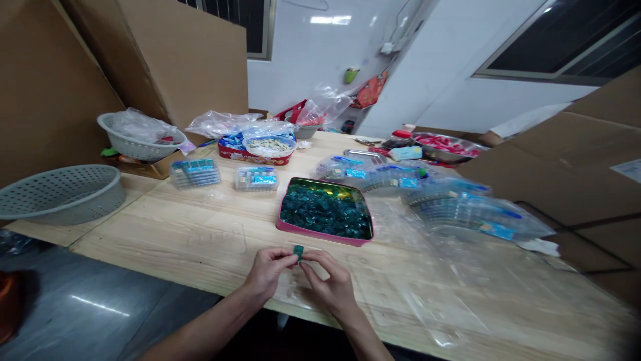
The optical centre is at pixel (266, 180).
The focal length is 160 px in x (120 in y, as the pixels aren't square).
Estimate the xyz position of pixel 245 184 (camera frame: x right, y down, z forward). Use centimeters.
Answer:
(-7.4, 2.0, 54.4)

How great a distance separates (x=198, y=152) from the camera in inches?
30.85

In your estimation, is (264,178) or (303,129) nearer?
(264,178)

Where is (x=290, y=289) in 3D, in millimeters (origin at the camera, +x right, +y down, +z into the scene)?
(49, 301, 326)

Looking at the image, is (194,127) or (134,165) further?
(194,127)

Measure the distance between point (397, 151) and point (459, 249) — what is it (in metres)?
0.652

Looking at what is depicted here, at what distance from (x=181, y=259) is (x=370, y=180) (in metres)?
0.627

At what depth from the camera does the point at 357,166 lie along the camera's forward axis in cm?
55.3

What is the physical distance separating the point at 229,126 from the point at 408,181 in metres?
0.896

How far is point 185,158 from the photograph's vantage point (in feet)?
2.212

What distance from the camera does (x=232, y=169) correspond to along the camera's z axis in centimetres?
64.5

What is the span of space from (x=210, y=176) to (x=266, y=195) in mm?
220

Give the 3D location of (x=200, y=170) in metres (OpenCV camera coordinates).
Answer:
(-0.225, -0.046, 0.526)

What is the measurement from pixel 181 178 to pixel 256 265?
1.329ft

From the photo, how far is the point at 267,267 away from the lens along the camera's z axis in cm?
26.6

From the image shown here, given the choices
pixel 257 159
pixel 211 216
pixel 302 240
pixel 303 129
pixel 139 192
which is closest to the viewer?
pixel 302 240

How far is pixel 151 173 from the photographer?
578mm

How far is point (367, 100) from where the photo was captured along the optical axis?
143.4 cm

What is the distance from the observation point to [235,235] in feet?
1.363

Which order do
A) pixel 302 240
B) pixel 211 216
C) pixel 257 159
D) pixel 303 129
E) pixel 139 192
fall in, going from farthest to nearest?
pixel 303 129, pixel 257 159, pixel 139 192, pixel 211 216, pixel 302 240

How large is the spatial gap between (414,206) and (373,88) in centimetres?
154.1

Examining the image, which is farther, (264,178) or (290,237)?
(264,178)

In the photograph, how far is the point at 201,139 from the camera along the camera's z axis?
0.842 meters
